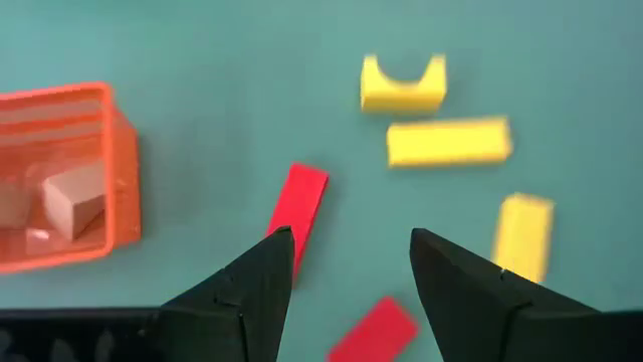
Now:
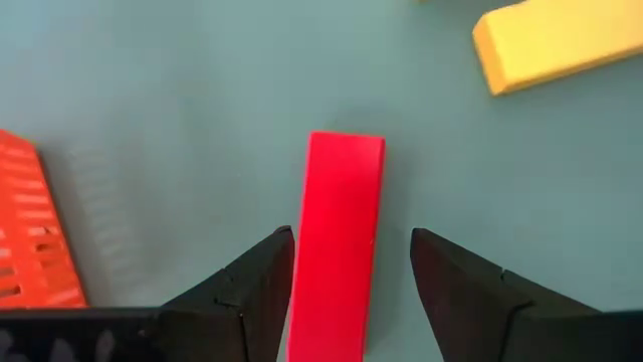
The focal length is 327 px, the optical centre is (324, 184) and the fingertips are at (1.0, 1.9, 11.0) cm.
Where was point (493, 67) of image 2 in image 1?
[390, 151]
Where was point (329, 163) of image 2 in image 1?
[296, 184]
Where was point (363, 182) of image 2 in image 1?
[311, 200]
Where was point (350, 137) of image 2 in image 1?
[312, 170]
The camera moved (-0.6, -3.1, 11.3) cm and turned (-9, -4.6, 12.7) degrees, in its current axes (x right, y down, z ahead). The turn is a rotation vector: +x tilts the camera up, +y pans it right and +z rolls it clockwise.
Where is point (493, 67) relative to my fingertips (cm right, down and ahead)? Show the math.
Match in image 1: (390, 151)
Lens distortion: small
Without the rotation = (390, 151) rotated by (9, 4.6, -12.7) degrees = (405, 79)
Shift in x = 405 - 493 = -88 px
Pixels from centre = 405 - 324 = 81 px
Depth = (focal length × move right - pixels from centre × move ahead) / shift = (327 × (-0.6) - 81 × 11.3) / (-88) = (-196.2 - 915.3) / (-88) = -1111.5 / (-88) = 12.6 cm
Right of the camera = (x - centre x) × depth / focal length = (493 - 324) × 12.6 / 327 = 6.5 cm
Down from the camera = (y - centre y) × depth / focal length = (67 - 184) × 12.6 / 327 = -4.5 cm
Offset = (right, down, depth) - fingertips = (6.5, -4.5, 12.6) - (1.0, 1.9, 11.0) = (5.5, -6.4, 1.6) cm
Between the fingers? no
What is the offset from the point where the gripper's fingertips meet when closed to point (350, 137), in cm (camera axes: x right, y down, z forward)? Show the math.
Match in image 1: (312, 170)
Lens distortion: small, but the parallax is too slight for a reliable depth
Depth by eye ≈ 12.2 cm
Right of the camera = (x - centre x) × depth / focal length = (350 - 324) × 12.2 / 327 = 1.0 cm
Down from the camera = (y - centre y) × depth / focal length = (137 - 184) × 12.2 / 327 = -1.8 cm
Offset = (right, down, depth) - fingertips = (1.0, -1.8, 12.2) - (1.0, 1.9, 11.0) = (0.0, -3.7, 1.2) cm
Between the fingers? no
